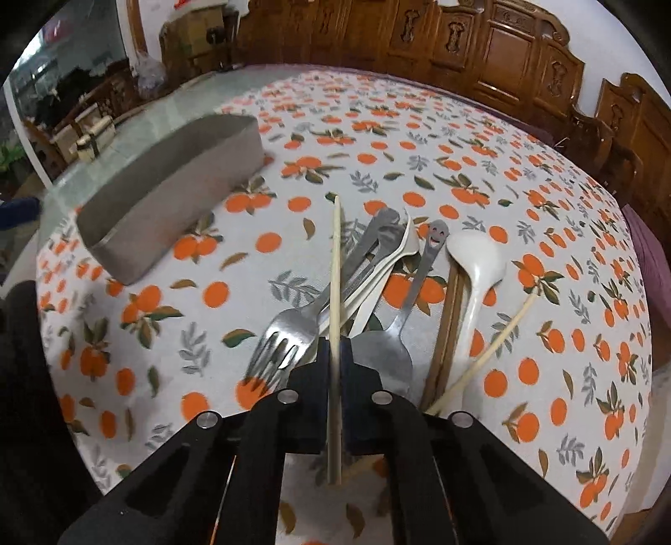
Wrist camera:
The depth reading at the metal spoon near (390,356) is 14.1 cm.
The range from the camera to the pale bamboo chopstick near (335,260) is 16.9 cm.
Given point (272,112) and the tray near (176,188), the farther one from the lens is point (272,112).
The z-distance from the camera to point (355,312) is 16.2 cm.
